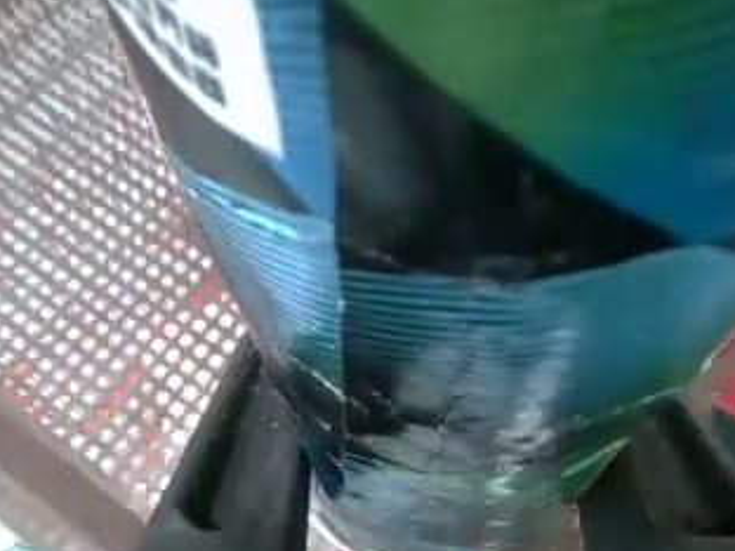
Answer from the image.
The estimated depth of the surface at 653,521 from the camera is 81 mm.
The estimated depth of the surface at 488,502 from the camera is 86 mm.
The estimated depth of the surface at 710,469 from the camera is 88 mm.
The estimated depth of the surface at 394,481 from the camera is 82 mm.
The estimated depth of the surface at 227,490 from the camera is 87 mm.
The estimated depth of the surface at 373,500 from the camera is 90 mm.
